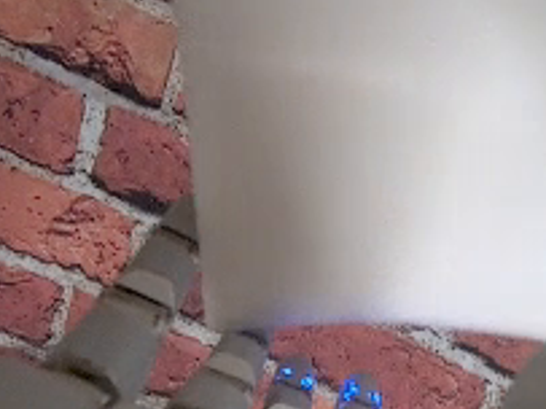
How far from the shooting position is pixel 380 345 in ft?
1.43

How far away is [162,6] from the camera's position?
44.6 centimetres

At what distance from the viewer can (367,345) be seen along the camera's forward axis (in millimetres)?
437

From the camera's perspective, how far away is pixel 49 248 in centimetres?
48.8

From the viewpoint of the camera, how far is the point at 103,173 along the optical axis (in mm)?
471

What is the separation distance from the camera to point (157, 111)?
456mm

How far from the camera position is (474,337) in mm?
417
